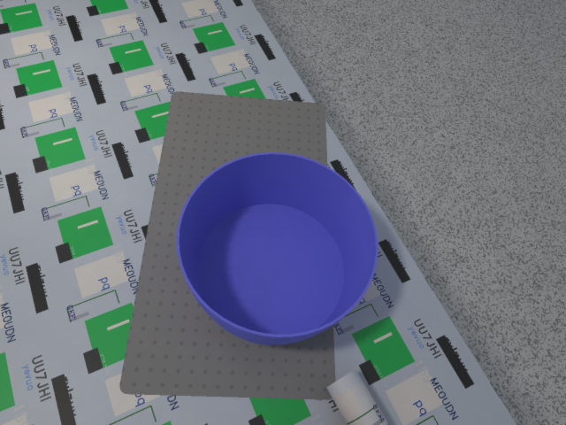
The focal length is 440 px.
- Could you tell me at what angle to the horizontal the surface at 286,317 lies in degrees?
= 0
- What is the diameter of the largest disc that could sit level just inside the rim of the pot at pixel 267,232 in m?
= 0.232
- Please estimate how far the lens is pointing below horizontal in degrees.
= 61
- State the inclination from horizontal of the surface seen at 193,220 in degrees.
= 83
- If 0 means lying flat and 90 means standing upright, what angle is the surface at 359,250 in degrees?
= 82
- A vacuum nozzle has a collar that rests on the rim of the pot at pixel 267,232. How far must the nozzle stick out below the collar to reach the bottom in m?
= 0.108
